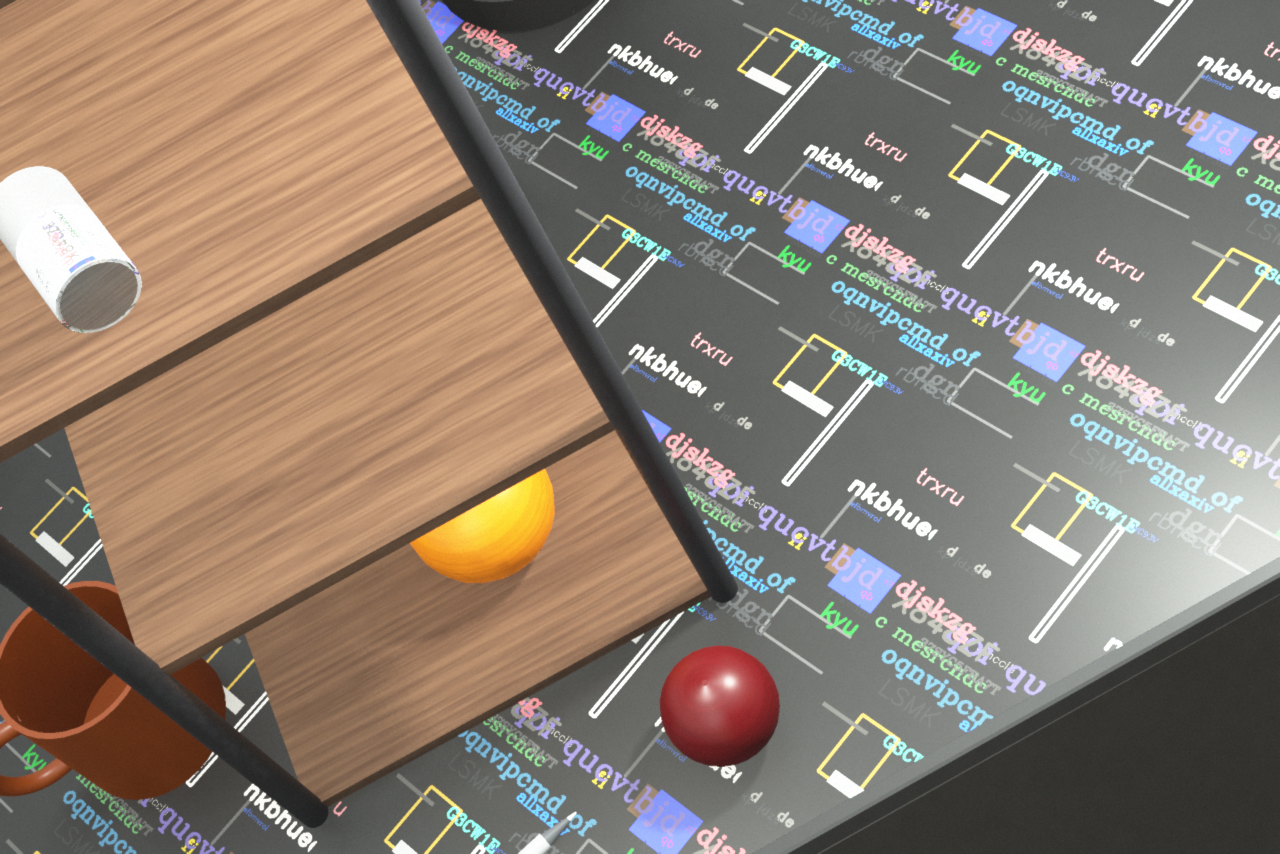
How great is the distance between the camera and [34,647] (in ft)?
3.371

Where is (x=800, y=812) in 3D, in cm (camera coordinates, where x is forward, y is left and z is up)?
(94.3, -7.5, -18.1)

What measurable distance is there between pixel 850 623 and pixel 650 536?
0.115 metres

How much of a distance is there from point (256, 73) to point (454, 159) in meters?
0.104

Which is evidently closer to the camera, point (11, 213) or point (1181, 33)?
point (11, 213)

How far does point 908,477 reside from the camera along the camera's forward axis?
1.015m

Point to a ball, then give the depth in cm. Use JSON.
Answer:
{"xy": [719, 706], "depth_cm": 92.1}

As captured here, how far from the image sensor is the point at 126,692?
3.194 feet

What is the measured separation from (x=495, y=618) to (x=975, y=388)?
0.273 metres

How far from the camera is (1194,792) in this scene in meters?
0.763

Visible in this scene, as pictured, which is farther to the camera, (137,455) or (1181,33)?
(1181,33)

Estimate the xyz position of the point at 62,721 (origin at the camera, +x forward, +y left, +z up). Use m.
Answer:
(1.053, 0.303, -0.154)

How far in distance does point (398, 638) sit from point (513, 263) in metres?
0.230

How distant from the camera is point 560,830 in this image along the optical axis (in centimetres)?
96.5

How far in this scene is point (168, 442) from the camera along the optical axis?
3.032 feet

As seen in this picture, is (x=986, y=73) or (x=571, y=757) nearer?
(x=571, y=757)

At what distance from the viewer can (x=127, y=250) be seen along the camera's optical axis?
75.2cm

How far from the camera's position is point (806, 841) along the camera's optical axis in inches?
28.02
